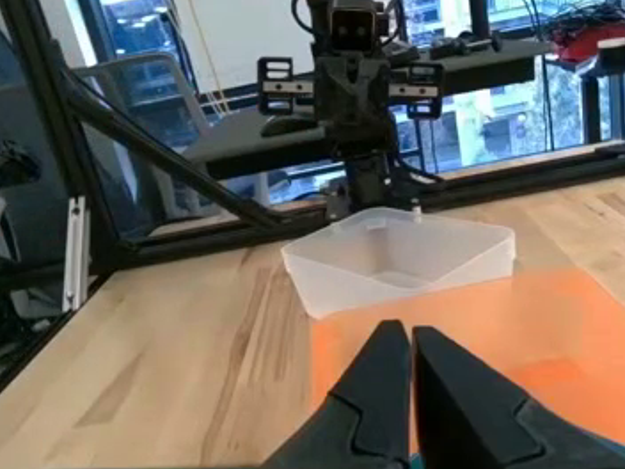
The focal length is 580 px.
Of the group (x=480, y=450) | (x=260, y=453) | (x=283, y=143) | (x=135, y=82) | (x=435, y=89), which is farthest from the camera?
(x=135, y=82)

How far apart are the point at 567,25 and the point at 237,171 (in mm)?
2119

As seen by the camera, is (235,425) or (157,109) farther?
(157,109)

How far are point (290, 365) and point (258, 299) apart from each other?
0.504 feet

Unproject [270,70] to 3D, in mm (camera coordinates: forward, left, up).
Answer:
(588, 40, 165)

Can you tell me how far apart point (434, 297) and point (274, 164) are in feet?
2.722

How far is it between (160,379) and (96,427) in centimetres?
6.4

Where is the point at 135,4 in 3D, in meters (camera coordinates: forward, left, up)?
(3.558, 1.043, 1.372)

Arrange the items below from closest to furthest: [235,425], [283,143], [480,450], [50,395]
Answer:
[480,450]
[235,425]
[50,395]
[283,143]

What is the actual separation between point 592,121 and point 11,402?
8.574 ft

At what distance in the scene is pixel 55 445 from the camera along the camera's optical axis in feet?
1.439

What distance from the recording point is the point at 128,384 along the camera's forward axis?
50.1cm

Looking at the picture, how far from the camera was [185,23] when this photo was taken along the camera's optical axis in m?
3.122

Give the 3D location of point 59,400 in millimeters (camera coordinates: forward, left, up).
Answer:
(502, 212, -140)

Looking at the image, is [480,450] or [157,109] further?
[157,109]

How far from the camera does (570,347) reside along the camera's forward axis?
0.381 metres

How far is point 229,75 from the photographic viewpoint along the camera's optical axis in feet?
10.544

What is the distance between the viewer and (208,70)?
319.8 cm

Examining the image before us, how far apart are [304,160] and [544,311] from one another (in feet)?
2.730

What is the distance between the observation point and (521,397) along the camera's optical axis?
0.072 m

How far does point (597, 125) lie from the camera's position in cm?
252.2

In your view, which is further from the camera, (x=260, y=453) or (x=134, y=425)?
(x=134, y=425)

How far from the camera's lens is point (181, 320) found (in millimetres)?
601
